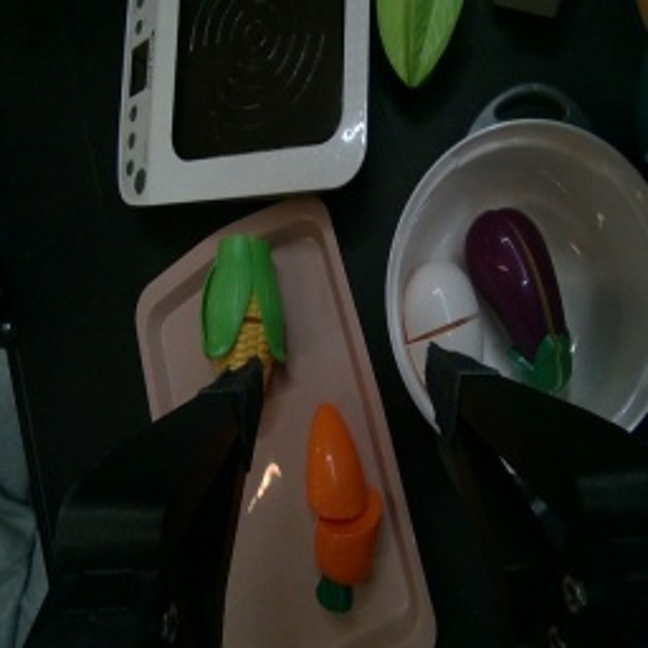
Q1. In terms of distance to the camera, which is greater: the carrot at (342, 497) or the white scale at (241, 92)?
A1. the white scale

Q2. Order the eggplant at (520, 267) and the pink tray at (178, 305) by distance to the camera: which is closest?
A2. the eggplant

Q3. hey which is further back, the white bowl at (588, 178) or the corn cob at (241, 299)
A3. the corn cob

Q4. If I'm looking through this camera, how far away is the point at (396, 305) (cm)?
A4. ~18.6 centimeters

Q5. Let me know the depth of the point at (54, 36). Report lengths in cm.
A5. ~34.7 centimeters

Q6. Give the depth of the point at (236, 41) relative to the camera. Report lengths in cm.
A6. ~25.0 centimeters

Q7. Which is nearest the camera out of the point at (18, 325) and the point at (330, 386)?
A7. the point at (330, 386)

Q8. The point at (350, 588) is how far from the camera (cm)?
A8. ~21.3 centimeters

